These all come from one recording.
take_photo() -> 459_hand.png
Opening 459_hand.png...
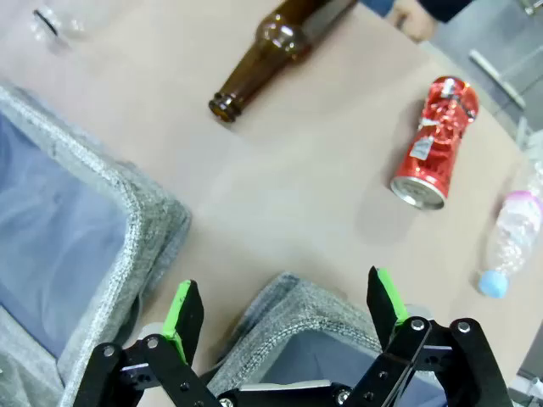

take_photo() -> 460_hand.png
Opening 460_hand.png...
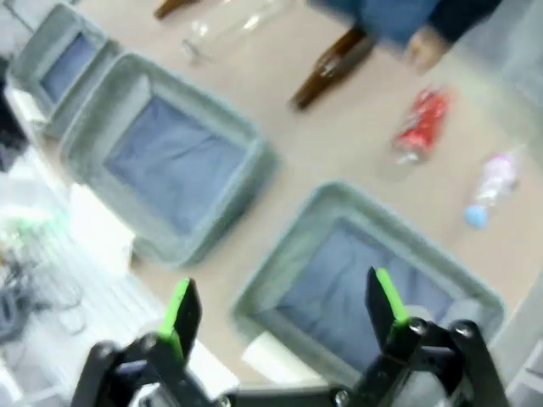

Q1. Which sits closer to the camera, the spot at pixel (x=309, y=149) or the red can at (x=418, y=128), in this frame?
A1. red can at (x=418, y=128)

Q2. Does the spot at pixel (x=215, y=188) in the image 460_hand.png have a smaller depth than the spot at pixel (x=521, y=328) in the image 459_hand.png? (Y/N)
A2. N.

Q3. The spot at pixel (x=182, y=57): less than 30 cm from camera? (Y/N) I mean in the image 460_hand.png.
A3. N.

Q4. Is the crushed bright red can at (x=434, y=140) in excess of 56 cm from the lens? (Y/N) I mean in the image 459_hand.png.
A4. N.

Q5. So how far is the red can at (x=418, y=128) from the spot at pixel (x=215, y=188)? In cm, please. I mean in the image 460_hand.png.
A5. 31

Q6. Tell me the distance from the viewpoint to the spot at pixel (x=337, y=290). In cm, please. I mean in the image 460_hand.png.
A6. 41

